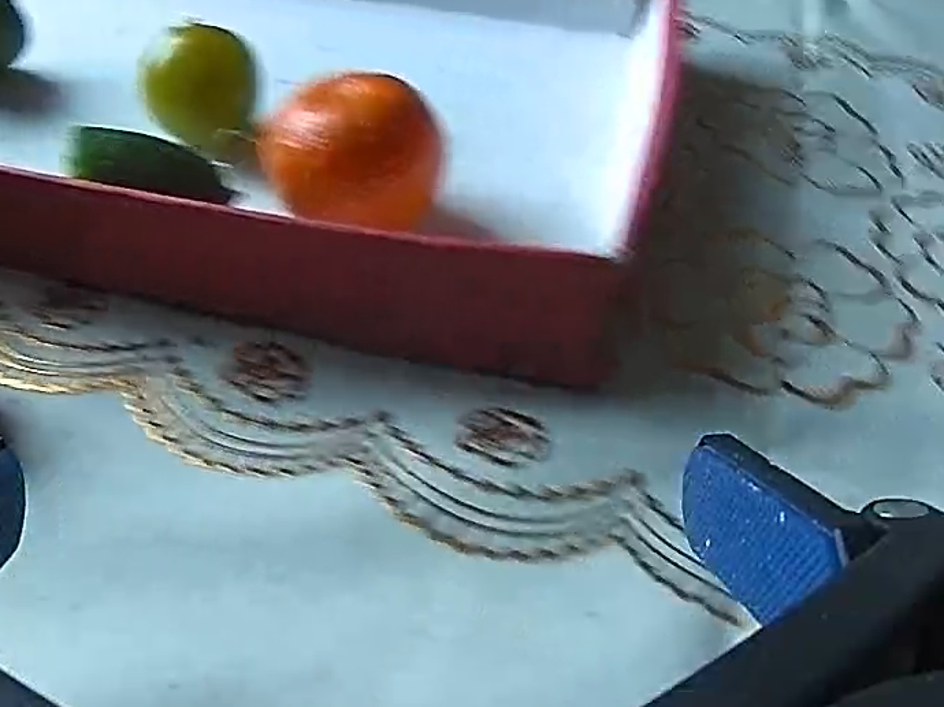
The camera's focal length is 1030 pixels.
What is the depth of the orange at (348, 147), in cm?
24.9
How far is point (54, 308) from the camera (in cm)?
23.3
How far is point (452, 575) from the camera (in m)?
0.17
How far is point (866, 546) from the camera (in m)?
0.09
